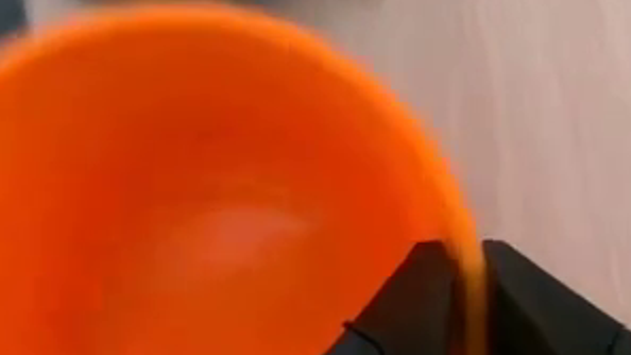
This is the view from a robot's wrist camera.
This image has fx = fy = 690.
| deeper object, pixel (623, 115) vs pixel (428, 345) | pixel (623, 115) |
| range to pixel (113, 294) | 142 mm |
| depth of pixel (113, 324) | 142 mm |
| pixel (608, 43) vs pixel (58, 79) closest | pixel (58, 79) |
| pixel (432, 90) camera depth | 175 mm |
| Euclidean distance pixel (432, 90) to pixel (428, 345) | 114 mm |
